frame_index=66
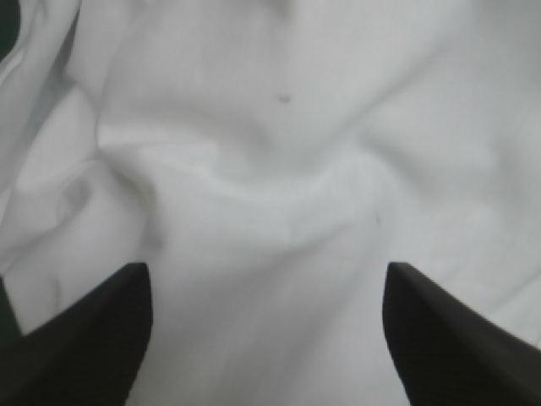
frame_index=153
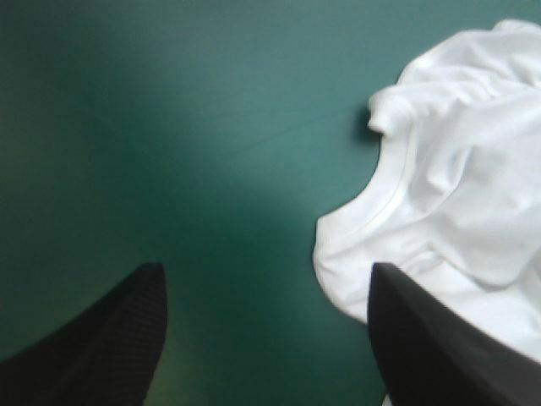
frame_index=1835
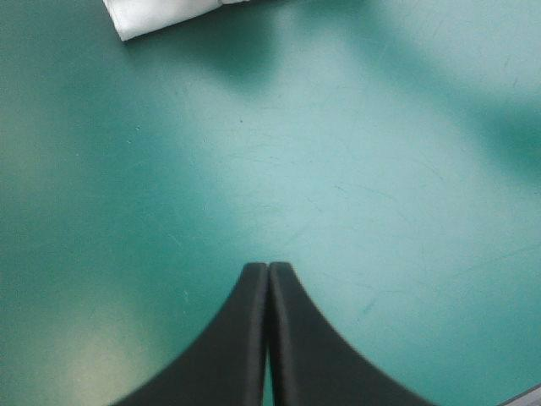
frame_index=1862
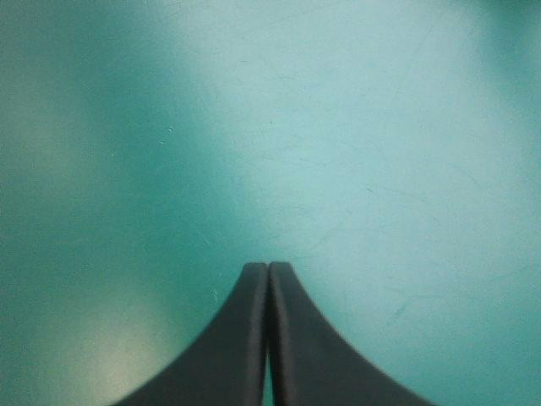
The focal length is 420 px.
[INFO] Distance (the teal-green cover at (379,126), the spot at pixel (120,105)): 0.23 meters
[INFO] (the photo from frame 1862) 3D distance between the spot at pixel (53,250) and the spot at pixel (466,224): 0.33 meters
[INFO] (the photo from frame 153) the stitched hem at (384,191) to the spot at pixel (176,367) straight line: 0.20 meters
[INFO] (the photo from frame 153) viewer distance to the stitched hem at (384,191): 0.31 meters
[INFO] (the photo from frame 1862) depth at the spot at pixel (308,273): 0.33 meters
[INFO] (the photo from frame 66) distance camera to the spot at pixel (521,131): 0.20 meters
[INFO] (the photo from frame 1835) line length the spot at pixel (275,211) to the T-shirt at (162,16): 0.20 meters
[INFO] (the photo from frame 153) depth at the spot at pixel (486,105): 0.30 meters
